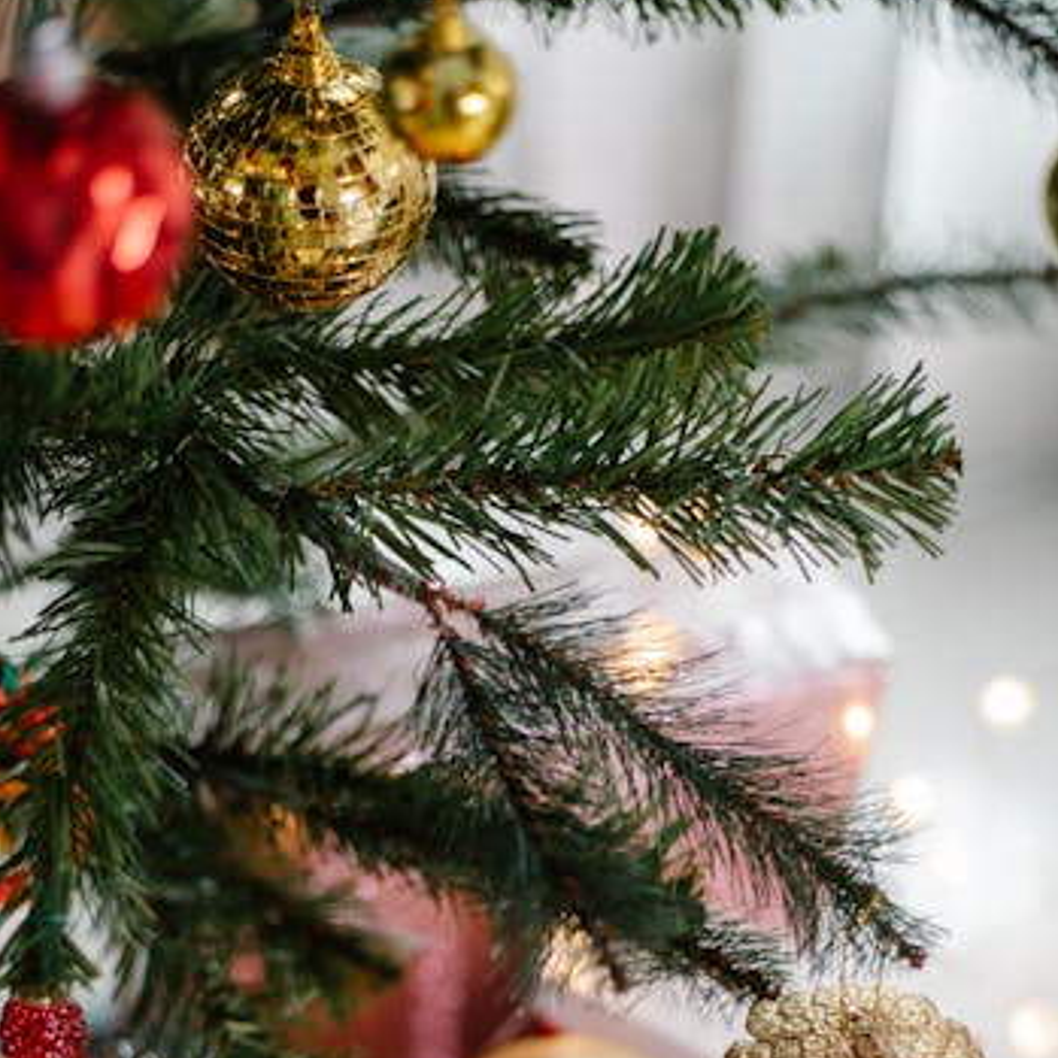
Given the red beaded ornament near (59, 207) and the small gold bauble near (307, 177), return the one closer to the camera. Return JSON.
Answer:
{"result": "red beaded ornament"}
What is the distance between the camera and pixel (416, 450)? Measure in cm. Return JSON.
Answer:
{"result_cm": 87.1}
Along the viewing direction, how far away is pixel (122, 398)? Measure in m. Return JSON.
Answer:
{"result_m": 0.835}
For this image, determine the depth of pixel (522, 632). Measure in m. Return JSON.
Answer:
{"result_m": 0.931}
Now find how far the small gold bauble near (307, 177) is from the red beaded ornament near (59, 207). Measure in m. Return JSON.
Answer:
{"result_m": 0.159}
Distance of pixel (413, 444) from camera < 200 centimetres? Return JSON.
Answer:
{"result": true}
